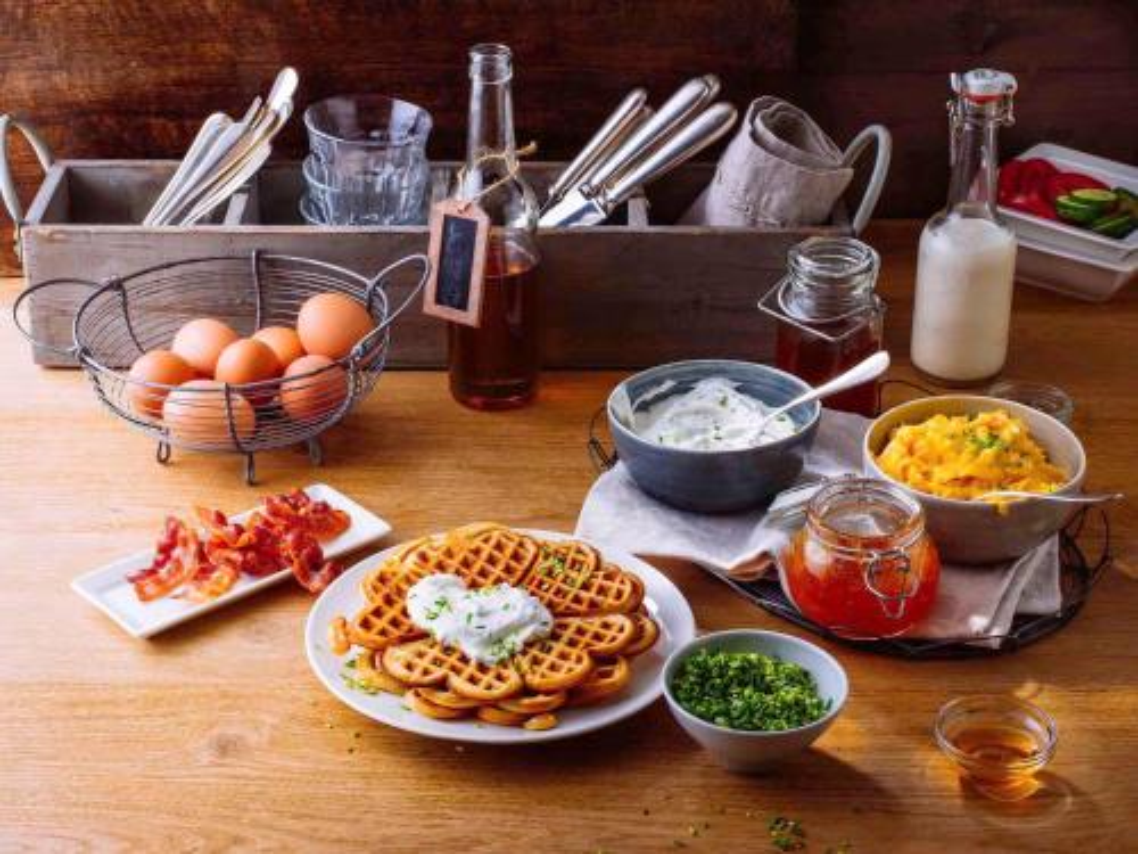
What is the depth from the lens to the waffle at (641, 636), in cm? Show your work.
Opposite edges: (642, 614), (629, 658)
Physical size across the line of sight ≈ 4.0 cm
Size in pixels = √((642 − 629)² + (658 − 614)²) = 46 px
Focal length ≈ 1810 px
Depth = focal length × physical size ÷ size in pixels = 1810 × 4.0 ÷ 46 = 157.4 cm
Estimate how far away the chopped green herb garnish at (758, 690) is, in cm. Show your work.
Opposite edges: (672, 676), (828, 708)
Physical size across the line of sight ≈ 13.2 cm
Size in pixels = √((828 − 672)² + (708 − 676)²) = 159 px
Depth = focal length × physical size ÷ size in pixels = 1810 × 13.2 ÷ 159 = 150.3 cm
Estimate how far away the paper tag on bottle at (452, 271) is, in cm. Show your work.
Opposite edges: (461, 200), (452, 323)
Physical size across the line of sight ≈ 13.5 cm
Size in pixels = √((461 − 452)² + (323 − 200)²) = 123 px
Depth = focal length × physical size ÷ size in pixels = 1810 × 13.5 ÷ 123 = 198.7 cm
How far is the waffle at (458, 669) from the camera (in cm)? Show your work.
Opposite edges: (381, 656), (523, 685)
Physical size across the line of sight ≈ 12.2 cm
Size in pixels = √((523 − 381)² + (685 − 656)²) = 145 px
Depth = focal length × physical size ÷ size in pixels = 1810 × 12.2 ÷ 145 = 152.3 cm
